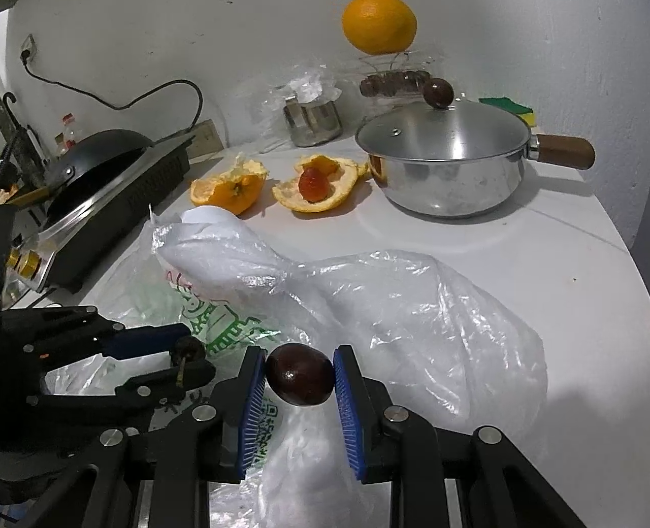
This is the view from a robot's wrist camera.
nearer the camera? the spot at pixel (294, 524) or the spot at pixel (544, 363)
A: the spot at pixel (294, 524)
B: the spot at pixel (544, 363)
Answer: A
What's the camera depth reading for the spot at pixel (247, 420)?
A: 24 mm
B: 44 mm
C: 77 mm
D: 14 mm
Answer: C
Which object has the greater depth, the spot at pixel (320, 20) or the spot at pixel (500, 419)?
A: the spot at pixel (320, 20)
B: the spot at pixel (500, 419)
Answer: A
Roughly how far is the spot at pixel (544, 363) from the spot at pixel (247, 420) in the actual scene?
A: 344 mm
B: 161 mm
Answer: B
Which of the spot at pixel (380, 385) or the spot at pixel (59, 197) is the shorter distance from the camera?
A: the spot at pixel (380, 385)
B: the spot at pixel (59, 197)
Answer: A
